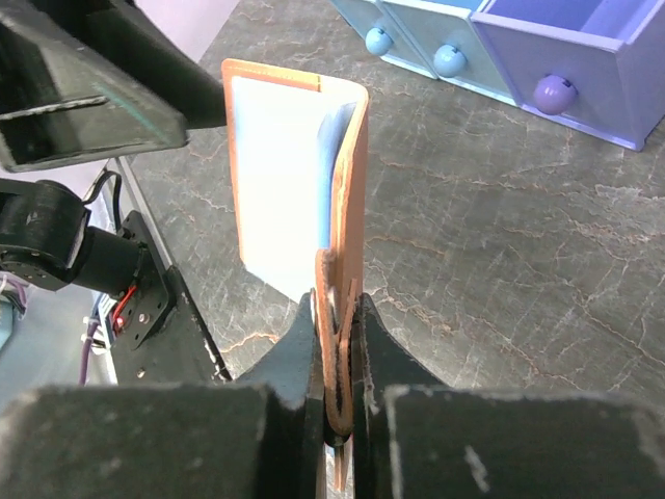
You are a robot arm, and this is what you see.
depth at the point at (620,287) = 197 mm
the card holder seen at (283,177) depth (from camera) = 185 mm
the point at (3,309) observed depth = 721 mm
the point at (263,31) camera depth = 538 mm
